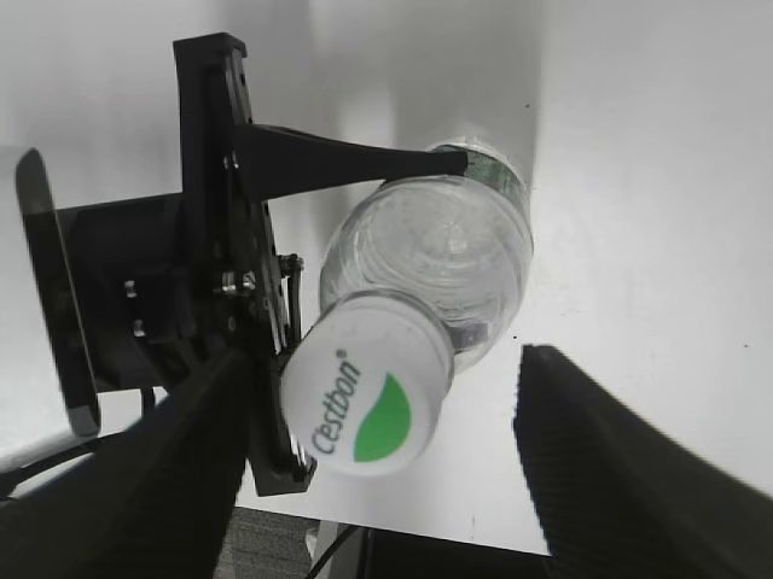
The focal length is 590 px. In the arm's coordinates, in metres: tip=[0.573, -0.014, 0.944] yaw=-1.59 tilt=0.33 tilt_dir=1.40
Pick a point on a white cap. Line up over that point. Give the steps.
White cap: pixel (366, 380)
Going straight down, the gripper lands at: (383, 391)
Offset right in the image ≈ -0.002 m
Offset up in the image ≈ 0.006 m
Image right, in the arm's axes = (cos(yaw), sin(yaw)) = (cos(-1.59), sin(-1.59)) = (-0.019, -1.000)
Image up, in the arm's axes = (-sin(yaw), cos(yaw)) = (1.000, -0.019)
Move = offset right × image right + offset up × image up = -0.002 × (-0.019, -1.000) + 0.006 × (1.000, -0.019) = (0.006, 0.002) m
New position = tip + move = (0.573, -0.014) + (0.006, 0.002) = (0.579, -0.012) m
Distance to move = √(0.006² + 0.002²) = 0.006 m
Lined up before moving (within 0.02 m)? 0.006 < 0.02, so yes
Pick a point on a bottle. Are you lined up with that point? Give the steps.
Bottle: pixel (423, 280)
Going straight down, the gripper lands at: (383, 391)
Offset right in the image ≈ -0.002 m
Offset up in the image ≈ 0.008 m
Image right, in the arm's axes = (cos(yaw), sin(yaw)) = (cos(-1.59), sin(-1.59)) = (-0.019, -1.000)
Image up, in the arm's axes = (-sin(yaw), cos(yaw)) = (1.000, -0.019)
Move = offset right × image right + offset up × image up = -0.002 × (-0.019, -1.000) + 0.008 × (1.000, -0.019) = (0.008, 0.002) m
New position = tip + move = (0.573, -0.014) + (0.008, 0.002) = (0.581, -0.012) m
Distance to move = √(0.008² + 0.002²) = 0.008 m
Lined up (within 0.02 m)? 0.008 < 0.02, so yes
